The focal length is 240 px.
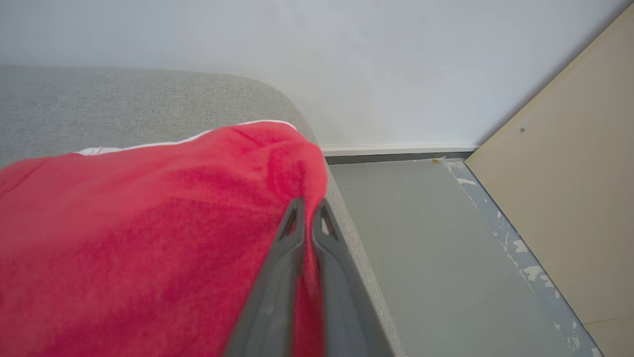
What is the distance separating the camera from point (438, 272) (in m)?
0.62

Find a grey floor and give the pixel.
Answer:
(420, 248)

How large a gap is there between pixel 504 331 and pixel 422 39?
2.266 ft

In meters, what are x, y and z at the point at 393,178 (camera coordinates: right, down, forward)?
(0.245, -0.053, 0.788)

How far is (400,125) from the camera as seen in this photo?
2.152 ft

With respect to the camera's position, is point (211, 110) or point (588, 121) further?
point (588, 121)

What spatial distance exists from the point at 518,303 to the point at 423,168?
0.48m

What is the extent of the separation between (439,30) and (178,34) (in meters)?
0.46

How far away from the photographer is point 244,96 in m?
0.29

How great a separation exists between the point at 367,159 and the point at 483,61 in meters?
0.37

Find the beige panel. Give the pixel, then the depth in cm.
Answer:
(569, 173), 63.7 cm

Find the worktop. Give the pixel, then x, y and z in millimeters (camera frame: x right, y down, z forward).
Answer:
(123, 98), at (-181, -89, 217)

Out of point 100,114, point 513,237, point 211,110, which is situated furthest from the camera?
point 513,237

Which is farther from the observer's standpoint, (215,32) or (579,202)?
(579,202)

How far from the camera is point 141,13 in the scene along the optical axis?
0.987ft

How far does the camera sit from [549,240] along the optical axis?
694 mm

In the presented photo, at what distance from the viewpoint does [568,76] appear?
24.05 inches

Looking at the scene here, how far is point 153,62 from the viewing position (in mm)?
352

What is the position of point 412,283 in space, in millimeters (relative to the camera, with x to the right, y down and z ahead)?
(229, 217, 581)

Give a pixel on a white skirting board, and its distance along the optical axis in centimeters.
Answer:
(396, 148), 75.4 centimeters

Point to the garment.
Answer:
(149, 223)

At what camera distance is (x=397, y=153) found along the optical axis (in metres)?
0.78
